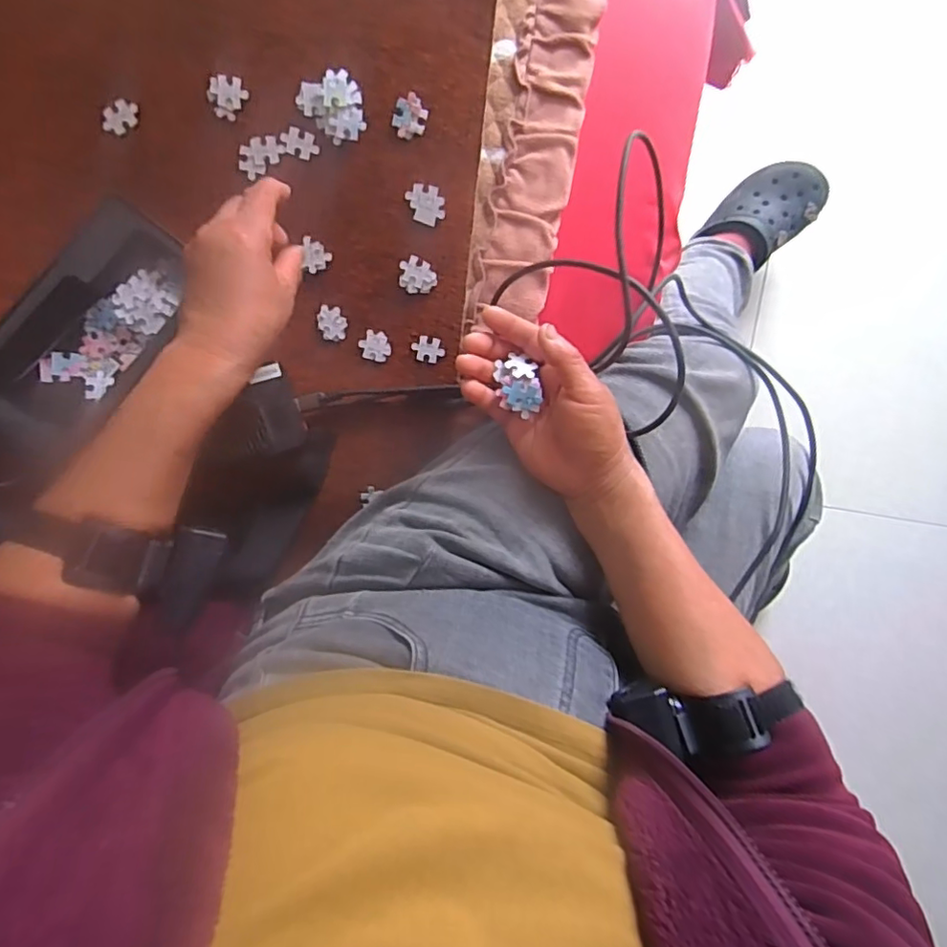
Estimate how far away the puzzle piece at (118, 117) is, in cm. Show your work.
Edges: (120, 97), (120, 137)
Physical span ≈ 3.1 cm
Apparent span = 137 − 97 = 40 px
Focal length ≈ 580 px
Distance from the camera = focal length × physical span ÷ apparent span = 580 × 3.1 ÷ 40 = 45.0 cm
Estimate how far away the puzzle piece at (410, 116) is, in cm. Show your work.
Edges: (409, 92), (409, 140)
Physical span ≈ 3.7 cm
Apparent span = 140 − 92 = 48 px
Distance from the camera = focal length × physical span ÷ apparent span = 580 × 3.7 ÷ 48 = 44.7 cm
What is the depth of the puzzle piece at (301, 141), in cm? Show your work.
Edges: (279, 135), (319, 151)
Physical span ≈ 3.4 cm
Apparent span = √((319 − 279)² + (151 − 135)²) = 43 px
Distance from the camera = focal length × physical span ÷ apparent span = 580 × 3.4 ÷ 43 = 45.9 cm
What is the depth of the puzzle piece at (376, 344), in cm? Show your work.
Edges: (374, 330), (374, 362)
Physical span ≈ 2.8 cm
Apparent span = 362 − 330 = 32 px
Distance from the camera = focal length × physical span ÷ apparent span = 580 × 2.8 ÷ 32 = 50.8 cm
